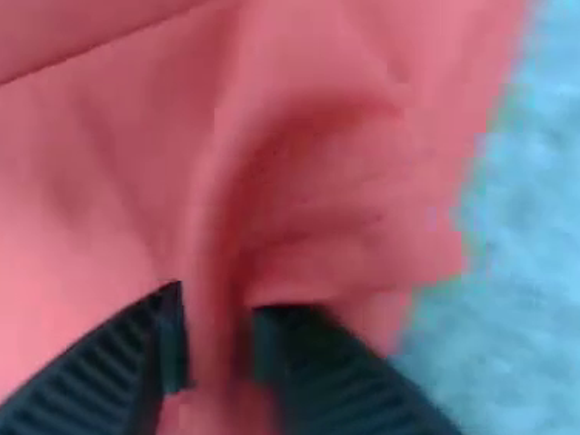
**Let me know the depth of the surface at 36,246. (in centimetres) Roughly is fine.**
Approx. 14 centimetres

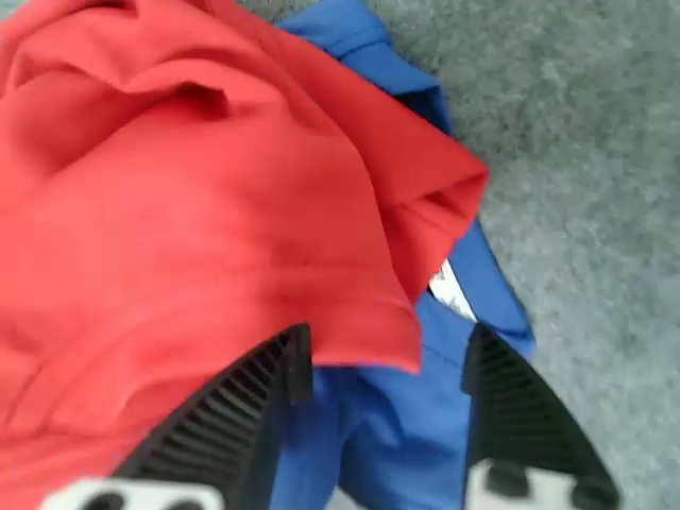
**Let me know the depth of the surface at 308,78. (in centimetres) Roughly is fine.**
Approx. 15 centimetres

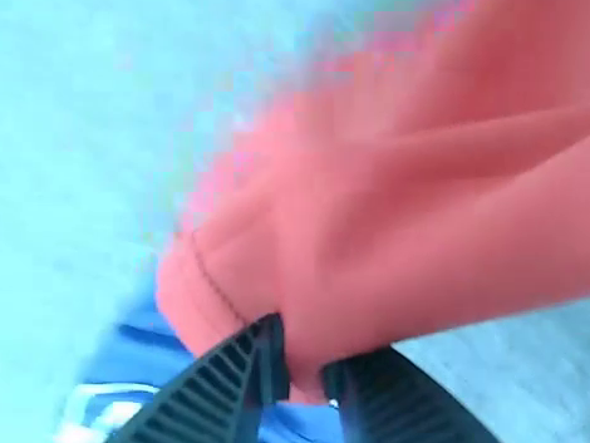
**Let me know the depth of the surface at 352,392. (in centimetres) Roughly is fine.**
Approx. 11 centimetres

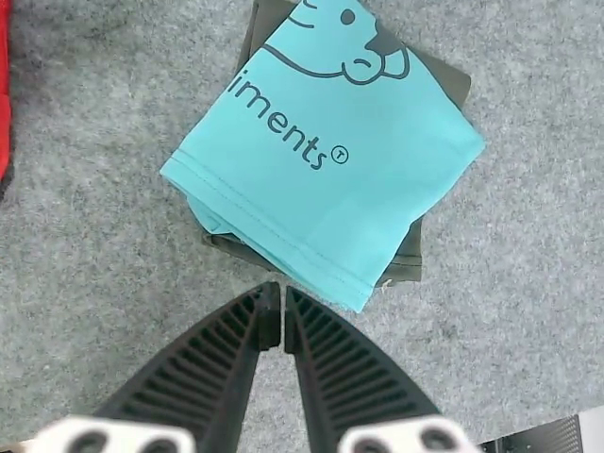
**Let me know the depth of the surface at 230,352. (in centimetres) Roughly is fine.**
Approx. 10 centimetres

